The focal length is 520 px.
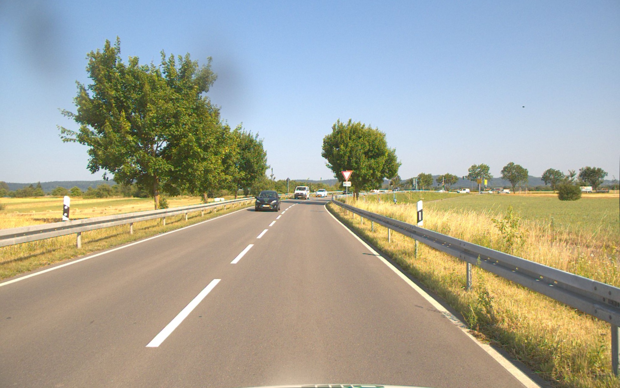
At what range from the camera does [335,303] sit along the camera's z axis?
719 cm

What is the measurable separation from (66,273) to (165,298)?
3.07 metres

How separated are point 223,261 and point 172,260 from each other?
118 centimetres

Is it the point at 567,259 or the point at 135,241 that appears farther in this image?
the point at 135,241

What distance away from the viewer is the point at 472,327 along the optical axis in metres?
6.10

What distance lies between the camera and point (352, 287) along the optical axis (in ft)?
27.5

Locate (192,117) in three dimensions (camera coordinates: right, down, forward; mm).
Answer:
(-7353, -4197, 31287)

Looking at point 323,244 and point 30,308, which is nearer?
point 30,308

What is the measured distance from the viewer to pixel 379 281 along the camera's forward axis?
349 inches

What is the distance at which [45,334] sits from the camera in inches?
216

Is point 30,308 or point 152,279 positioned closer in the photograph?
point 30,308

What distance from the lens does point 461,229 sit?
14.9 metres

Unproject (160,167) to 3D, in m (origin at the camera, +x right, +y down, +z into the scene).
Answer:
(-8.85, -1.26, 29.94)

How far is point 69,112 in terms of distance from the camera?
31.1 metres

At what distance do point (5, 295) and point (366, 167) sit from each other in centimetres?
5017

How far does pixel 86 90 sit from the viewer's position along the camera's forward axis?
31.7 m

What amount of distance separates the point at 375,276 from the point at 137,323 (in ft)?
15.6

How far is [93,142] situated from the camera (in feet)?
95.8

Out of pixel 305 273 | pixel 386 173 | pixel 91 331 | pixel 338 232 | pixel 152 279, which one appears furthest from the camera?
pixel 386 173

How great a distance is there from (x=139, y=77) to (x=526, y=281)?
89.5 feet

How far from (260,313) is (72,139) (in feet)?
85.1

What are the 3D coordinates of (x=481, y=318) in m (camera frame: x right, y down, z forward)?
(1.96, 1.43, 6.11)

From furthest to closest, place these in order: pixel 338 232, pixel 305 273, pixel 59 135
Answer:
pixel 59 135 > pixel 338 232 > pixel 305 273
